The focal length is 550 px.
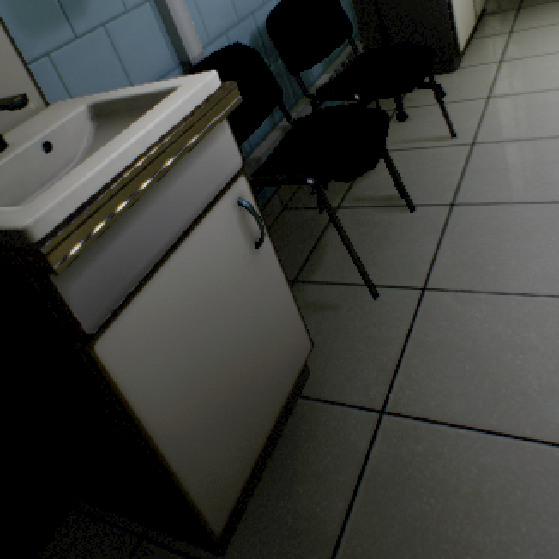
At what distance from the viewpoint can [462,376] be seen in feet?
5.21

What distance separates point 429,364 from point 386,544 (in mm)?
515

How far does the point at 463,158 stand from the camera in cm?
245

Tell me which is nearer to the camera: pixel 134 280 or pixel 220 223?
pixel 134 280

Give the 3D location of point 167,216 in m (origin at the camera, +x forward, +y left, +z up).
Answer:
(1.09, 0.23, 0.13)

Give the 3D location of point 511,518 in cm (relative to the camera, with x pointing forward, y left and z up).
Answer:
(128, -49, -50)

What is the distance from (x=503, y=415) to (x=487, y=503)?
23cm

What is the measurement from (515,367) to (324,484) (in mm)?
596

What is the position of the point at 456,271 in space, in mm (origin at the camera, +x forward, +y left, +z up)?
(1908, -600, 41)

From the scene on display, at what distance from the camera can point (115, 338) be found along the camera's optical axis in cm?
102

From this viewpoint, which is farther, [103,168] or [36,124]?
[36,124]

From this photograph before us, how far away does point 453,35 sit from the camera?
3.08 metres

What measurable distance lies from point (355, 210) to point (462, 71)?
148 centimetres

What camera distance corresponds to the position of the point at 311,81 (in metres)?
2.83

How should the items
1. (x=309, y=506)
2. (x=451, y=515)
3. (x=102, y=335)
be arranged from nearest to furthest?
(x=102, y=335)
(x=451, y=515)
(x=309, y=506)

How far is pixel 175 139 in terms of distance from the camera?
1018mm

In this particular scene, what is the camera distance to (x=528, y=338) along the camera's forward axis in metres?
1.61

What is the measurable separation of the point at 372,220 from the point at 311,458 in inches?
43.1

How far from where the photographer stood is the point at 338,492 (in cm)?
144

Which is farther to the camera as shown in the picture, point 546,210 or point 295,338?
point 546,210

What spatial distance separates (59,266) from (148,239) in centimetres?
25

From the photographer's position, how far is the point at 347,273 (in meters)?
2.09

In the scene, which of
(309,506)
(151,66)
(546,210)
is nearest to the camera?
(309,506)
